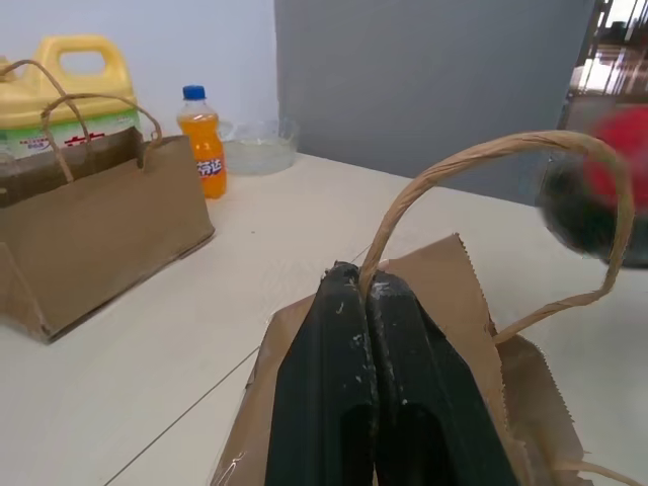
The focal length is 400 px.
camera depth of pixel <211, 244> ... 49.7 centimeters.
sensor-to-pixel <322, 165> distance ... 74.8 centimeters.
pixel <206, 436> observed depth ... 27.2 centimeters.
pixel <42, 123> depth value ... 38.6 centimeters.
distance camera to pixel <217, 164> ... 58.8 centimeters.
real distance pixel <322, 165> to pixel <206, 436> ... 55.8 centimeters.
